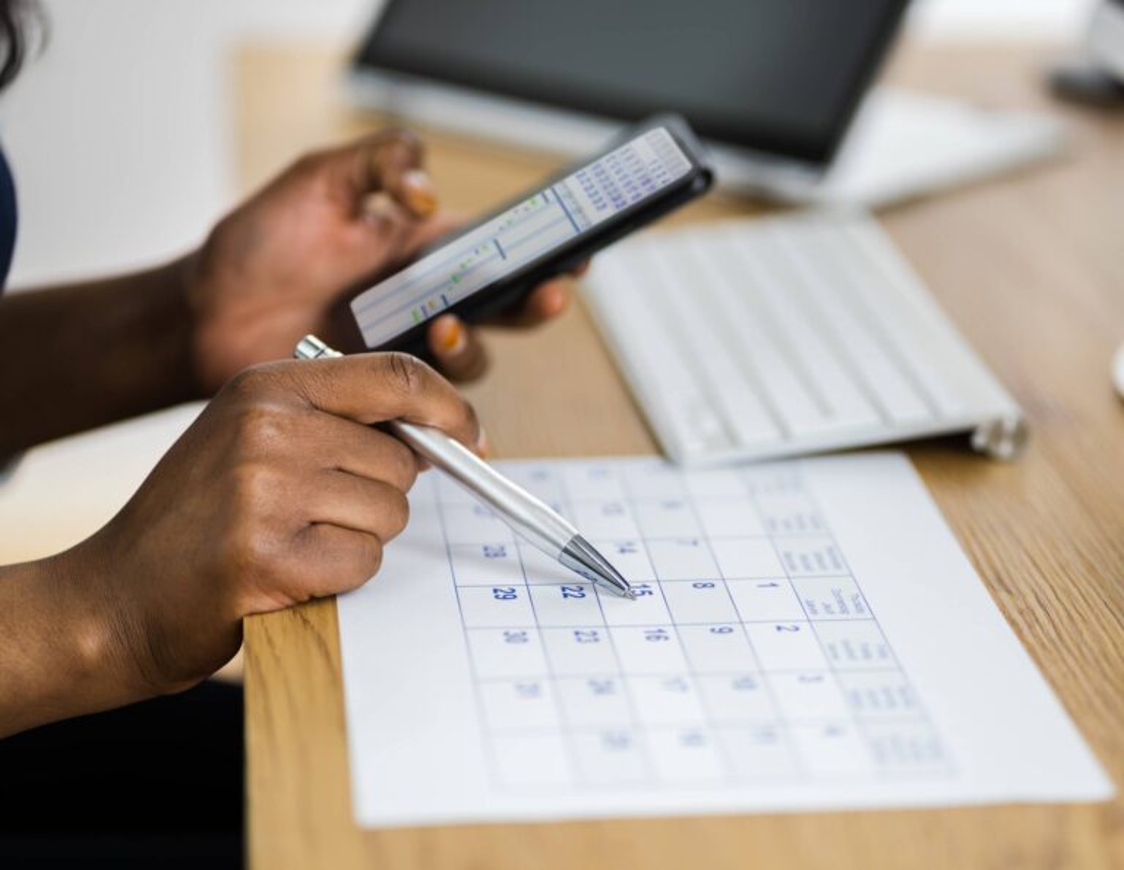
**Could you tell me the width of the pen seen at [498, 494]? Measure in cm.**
Around 1.0 centimetres

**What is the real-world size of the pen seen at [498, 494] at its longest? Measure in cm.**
Around 13.5 centimetres

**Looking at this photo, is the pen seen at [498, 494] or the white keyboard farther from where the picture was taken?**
The white keyboard

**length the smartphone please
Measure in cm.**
Around 13.9 centimetres

